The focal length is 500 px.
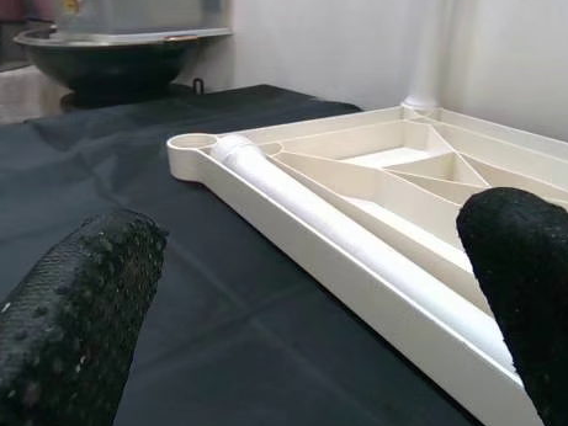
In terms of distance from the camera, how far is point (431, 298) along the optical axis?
27.6 cm

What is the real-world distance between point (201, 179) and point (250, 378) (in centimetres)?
27.9

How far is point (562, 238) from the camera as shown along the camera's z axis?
7.6 cm

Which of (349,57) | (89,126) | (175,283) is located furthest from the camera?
(349,57)

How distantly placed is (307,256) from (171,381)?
0.134 m

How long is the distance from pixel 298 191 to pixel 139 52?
0.616 metres

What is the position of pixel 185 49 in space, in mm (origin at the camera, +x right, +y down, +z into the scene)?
(-194, -322, 952)

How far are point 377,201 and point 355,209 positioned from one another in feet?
0.312

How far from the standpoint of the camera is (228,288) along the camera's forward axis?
348 millimetres

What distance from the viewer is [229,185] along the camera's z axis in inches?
18.09

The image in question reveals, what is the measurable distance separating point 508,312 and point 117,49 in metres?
0.898

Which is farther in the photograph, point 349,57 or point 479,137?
point 349,57

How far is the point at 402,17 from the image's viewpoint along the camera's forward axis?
698mm

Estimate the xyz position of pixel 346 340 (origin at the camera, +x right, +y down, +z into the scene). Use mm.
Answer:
(37, 75, 300)

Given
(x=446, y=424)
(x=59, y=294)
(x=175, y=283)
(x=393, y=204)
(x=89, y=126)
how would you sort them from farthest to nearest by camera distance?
(x=89, y=126), (x=393, y=204), (x=175, y=283), (x=446, y=424), (x=59, y=294)

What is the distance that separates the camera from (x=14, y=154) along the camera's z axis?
585 mm

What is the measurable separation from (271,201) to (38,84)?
933mm

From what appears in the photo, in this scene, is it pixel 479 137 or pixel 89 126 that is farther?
pixel 89 126

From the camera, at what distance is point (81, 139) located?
0.641m

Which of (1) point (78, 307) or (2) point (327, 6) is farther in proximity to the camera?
(2) point (327, 6)

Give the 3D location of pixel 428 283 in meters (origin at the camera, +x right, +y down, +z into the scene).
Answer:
(0.082, 0.040, 0.287)

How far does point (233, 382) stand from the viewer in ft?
0.882

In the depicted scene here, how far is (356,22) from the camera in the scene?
2.482 ft
